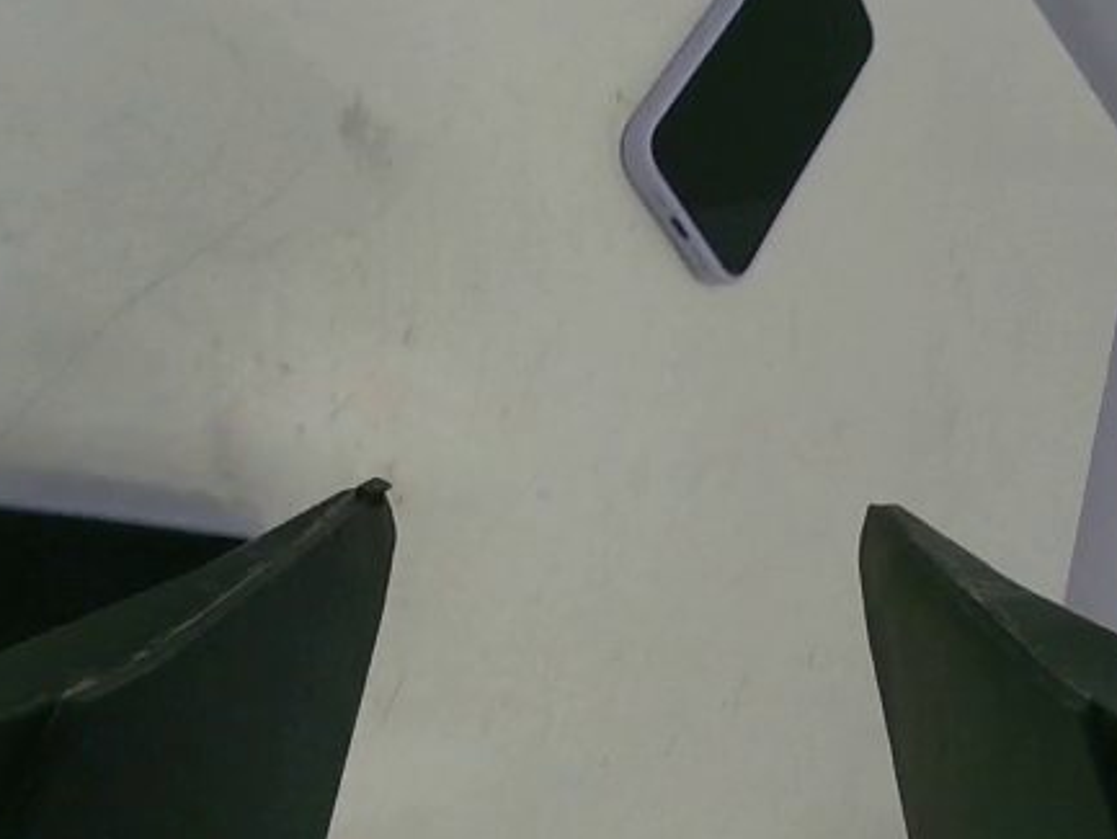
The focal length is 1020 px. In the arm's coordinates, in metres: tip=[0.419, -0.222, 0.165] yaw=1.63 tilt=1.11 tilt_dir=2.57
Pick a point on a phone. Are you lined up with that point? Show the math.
Phone: at (721, 140)
Going straight down, the gripper lands at: (176, 440)
Offset right in the picture ≈ 0.190 m
Offset up in the picture ≈ 0.096 m
Picture right, in the arm's axes = (cos(yaw), sin(yaw)) = (cos(1.63), sin(1.63)) = (-0.059, 0.998)
Picture up, in the arm's axes = (-sin(yaw), cos(yaw)) = (-0.998, -0.059)
Move = offset right × picture right + offset up × picture up = 0.190 × (-0.059, 0.998) + 0.096 × (-0.998, -0.059) = (-0.107, 0.184) m
Goal = tip + move = (0.419, -0.222) + (-0.107, 0.184) = (0.312, -0.038) m
Length of the move = √((-0.107)² + 0.184²) = 0.213 m
Lined up (within 0.02 m)? 0.213 ≥ 0.02, so no
